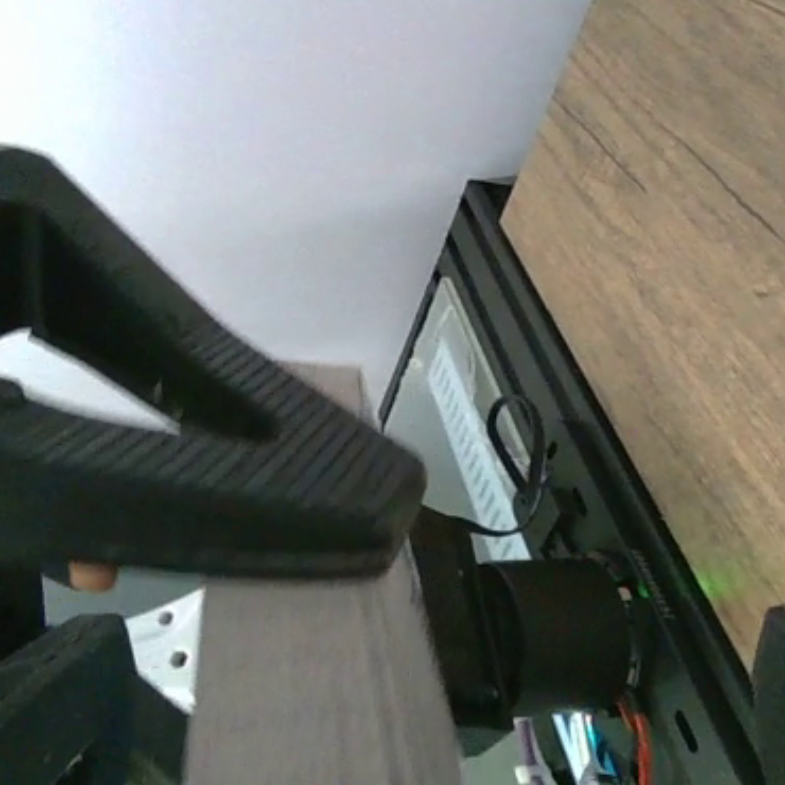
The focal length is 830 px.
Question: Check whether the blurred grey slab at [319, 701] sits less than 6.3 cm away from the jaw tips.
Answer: Yes

